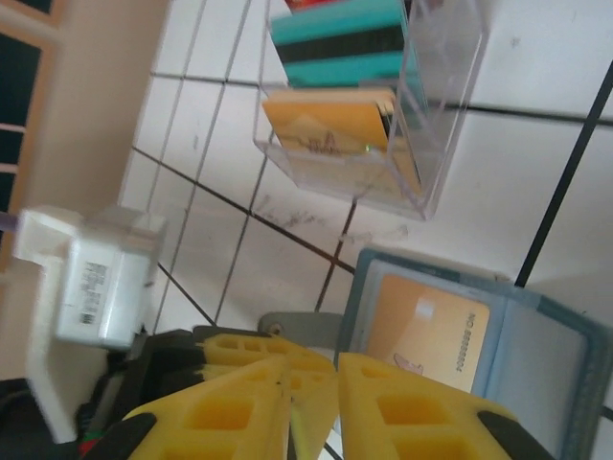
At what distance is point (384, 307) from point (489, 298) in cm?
5.1

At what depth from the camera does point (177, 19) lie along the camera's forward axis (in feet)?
1.501

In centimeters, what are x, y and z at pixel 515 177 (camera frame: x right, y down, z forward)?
(9.1, -2.5, 16.4)

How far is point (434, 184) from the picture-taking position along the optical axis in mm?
187

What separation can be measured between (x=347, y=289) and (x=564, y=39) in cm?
15.6

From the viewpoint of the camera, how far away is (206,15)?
402 millimetres

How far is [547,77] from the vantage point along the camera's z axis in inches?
6.28

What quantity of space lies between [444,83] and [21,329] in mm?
680

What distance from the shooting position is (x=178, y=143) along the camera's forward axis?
0.409 meters

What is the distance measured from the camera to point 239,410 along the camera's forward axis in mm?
70

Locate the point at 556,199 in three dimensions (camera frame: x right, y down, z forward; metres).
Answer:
(0.101, -0.014, 0.152)

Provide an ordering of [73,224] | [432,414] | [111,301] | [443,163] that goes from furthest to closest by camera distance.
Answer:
[443,163]
[73,224]
[111,301]
[432,414]

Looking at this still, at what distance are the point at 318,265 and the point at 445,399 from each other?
0.175 m

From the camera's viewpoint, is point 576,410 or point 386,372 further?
point 576,410

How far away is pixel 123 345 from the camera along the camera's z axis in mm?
120

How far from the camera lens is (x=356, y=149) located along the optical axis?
0.189 metres

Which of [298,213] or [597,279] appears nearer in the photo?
[597,279]
